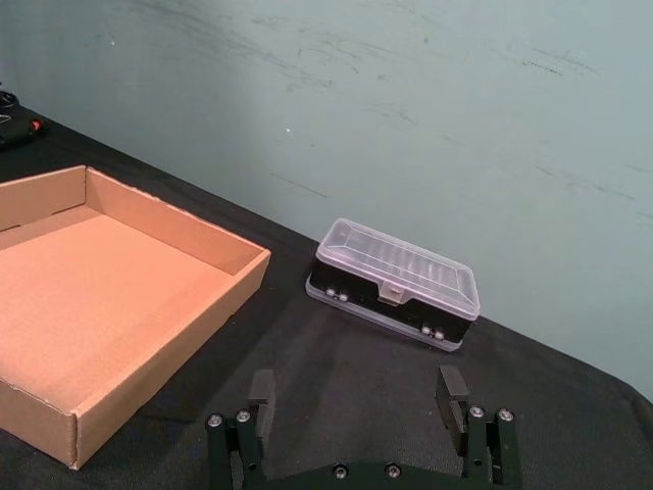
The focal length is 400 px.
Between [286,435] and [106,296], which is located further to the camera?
[106,296]

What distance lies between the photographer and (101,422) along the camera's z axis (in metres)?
0.192

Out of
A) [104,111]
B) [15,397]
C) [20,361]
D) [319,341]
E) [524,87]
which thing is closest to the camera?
[15,397]

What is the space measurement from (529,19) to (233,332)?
0.566m

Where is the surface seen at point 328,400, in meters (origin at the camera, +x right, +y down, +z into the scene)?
(0.002, 0.109, 0.281)

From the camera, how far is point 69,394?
22.0 centimetres

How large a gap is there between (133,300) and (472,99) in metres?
0.544

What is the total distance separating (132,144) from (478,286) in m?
0.757

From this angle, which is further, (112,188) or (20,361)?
(112,188)

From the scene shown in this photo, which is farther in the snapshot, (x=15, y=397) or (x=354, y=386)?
(x=354, y=386)

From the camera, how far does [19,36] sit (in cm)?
85.4

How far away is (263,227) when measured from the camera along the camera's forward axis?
464 mm

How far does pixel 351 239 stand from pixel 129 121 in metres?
0.671

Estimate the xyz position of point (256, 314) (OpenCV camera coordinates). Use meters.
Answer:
(-0.057, 0.057, 0.334)

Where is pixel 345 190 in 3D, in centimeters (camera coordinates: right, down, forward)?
(3.6, -10.0, 72.8)

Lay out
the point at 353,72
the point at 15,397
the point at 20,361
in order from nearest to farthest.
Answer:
the point at 15,397, the point at 20,361, the point at 353,72

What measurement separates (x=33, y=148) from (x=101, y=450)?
0.397m

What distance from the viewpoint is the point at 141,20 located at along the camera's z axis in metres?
0.744

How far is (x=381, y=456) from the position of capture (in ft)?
0.839

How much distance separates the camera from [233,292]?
0.297m

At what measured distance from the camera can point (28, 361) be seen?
0.229 m

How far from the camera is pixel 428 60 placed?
23.88 inches

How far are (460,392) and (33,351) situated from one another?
241mm
